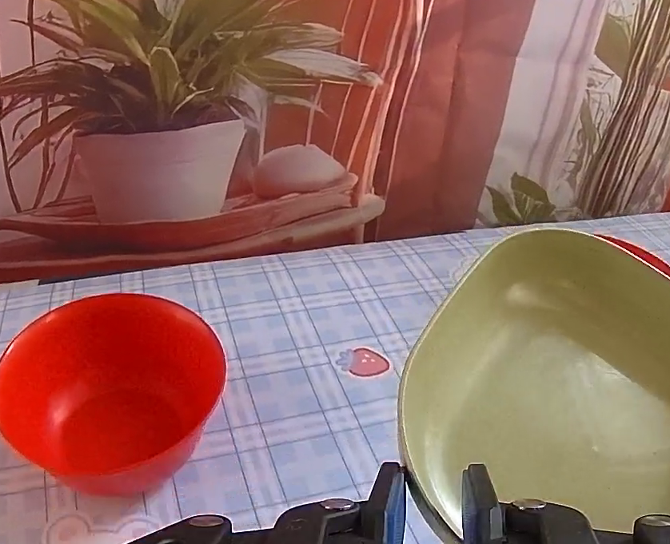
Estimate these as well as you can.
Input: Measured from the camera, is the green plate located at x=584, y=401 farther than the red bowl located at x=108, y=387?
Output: nope
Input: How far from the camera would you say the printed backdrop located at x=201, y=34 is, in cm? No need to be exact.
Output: Depth: 43 cm.
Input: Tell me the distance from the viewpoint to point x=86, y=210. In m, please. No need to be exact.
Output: 0.48 m, roughly.
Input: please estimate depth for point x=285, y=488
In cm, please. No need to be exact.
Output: Somewhere near 28 cm.
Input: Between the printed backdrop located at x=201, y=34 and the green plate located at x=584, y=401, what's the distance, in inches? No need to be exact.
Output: I get 15 in.
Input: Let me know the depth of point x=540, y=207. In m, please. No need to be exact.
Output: About 0.67 m.
